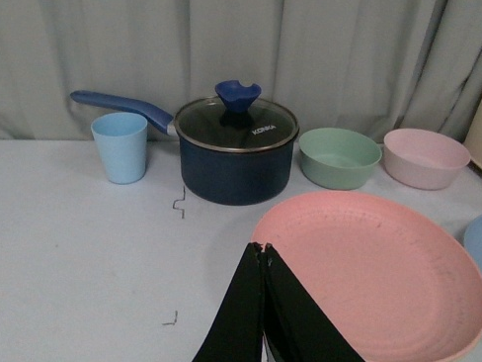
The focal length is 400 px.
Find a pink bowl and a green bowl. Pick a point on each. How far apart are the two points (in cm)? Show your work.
Pink bowl: pixel (421, 171), depth ≈ 55.2 cm
Green bowl: pixel (340, 157), depth ≈ 62.6 cm
Gap across the image ≈ 9.4 cm
Depth gap = 62.6 − 55.2 = 7.4 cm
Straight-line distance = √(gap across the image² + depth gap²) = √(9.4² + 7.4²) = 12.0 cm
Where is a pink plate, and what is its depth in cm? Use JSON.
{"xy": [401, 290], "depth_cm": 39.6}
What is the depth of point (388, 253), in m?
0.440
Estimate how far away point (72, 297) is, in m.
0.398
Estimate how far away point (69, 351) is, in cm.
35.0
